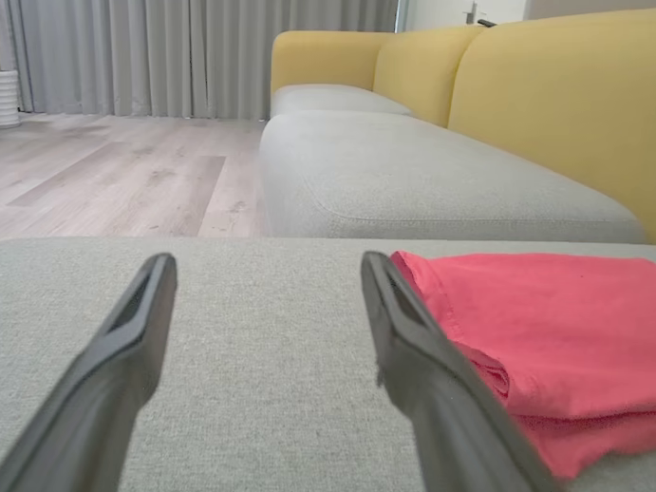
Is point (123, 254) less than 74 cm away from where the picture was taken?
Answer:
Yes.
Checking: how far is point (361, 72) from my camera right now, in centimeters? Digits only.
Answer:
276.5
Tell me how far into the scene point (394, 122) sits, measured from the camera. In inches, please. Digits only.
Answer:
53.6
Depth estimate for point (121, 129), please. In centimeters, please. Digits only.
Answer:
289.0
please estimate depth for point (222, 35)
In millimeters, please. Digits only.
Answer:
3380
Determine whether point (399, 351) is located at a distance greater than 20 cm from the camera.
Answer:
No.
